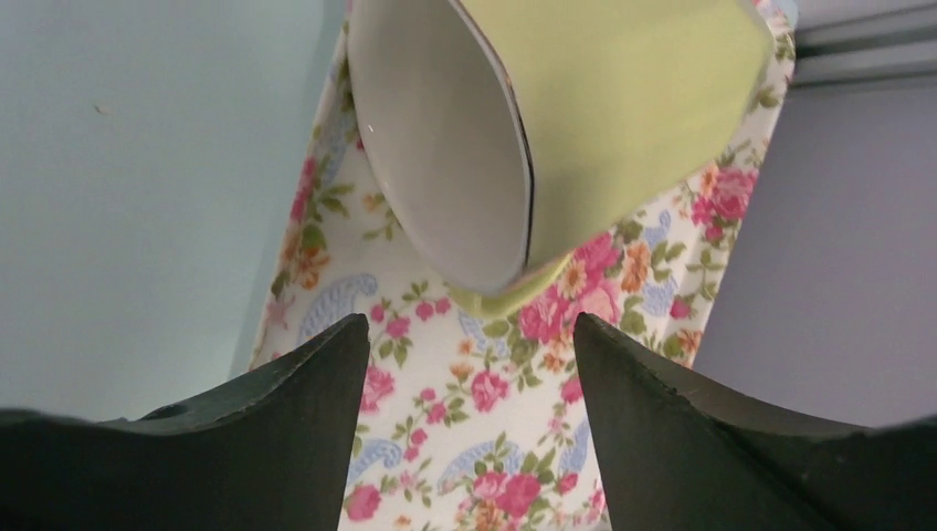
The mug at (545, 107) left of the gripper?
no
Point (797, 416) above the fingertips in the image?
No.
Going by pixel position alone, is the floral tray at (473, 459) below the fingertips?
Yes.
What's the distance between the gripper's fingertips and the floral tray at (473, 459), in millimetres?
I estimate 90 millimetres.
